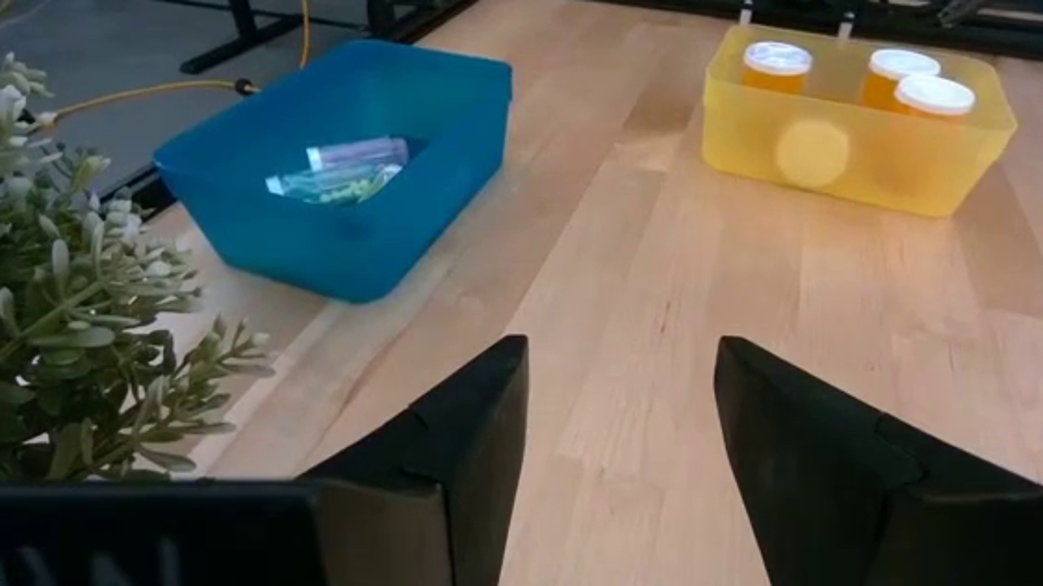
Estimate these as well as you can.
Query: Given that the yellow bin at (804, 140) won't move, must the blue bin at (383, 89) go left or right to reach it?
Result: right
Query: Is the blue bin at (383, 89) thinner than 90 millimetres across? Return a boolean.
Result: false
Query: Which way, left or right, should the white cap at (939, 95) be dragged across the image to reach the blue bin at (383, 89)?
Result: left
